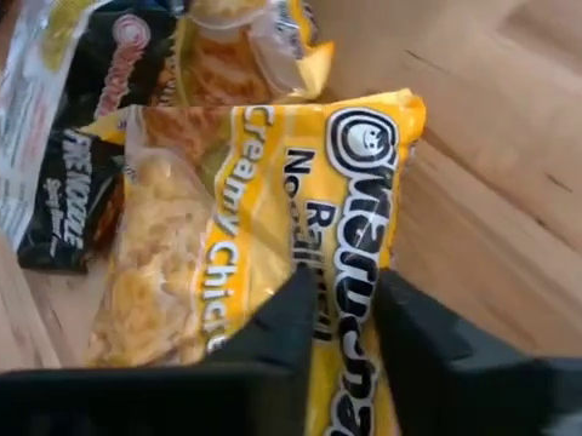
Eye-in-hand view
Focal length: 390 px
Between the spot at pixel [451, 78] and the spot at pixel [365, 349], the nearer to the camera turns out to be the spot at pixel [365, 349].
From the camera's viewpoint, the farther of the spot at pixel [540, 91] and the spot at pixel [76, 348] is the spot at pixel [76, 348].
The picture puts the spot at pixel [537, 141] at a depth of 12.2 cm.
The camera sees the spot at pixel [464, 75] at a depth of 13.8 cm.
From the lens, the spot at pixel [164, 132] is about 13.6 cm away.
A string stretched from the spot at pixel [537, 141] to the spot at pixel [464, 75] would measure 3.5 cm.
